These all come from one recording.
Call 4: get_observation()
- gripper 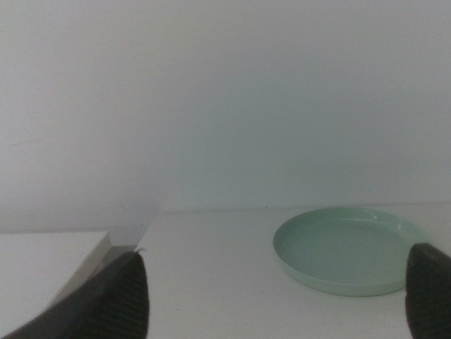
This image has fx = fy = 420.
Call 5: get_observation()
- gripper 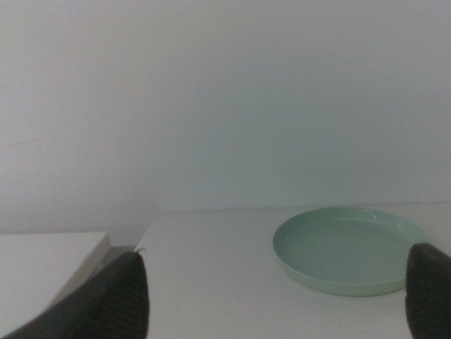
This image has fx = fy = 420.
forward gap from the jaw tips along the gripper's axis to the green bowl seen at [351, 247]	13.7in
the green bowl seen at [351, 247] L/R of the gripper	right
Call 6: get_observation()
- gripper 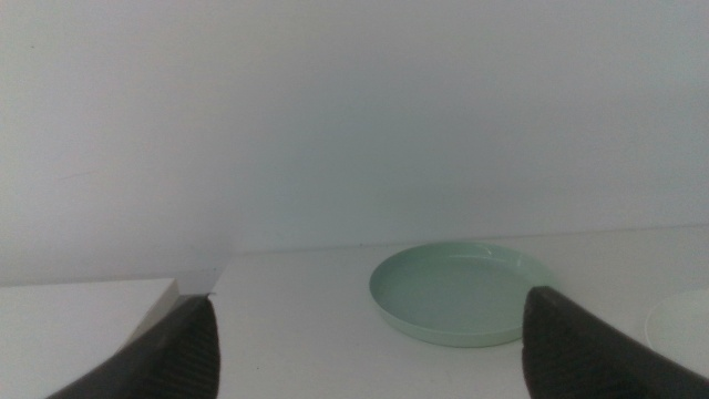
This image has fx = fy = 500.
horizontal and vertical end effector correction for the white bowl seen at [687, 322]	right by 11.1in, down by 7.4in
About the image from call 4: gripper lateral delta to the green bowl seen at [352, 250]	right by 4.1in
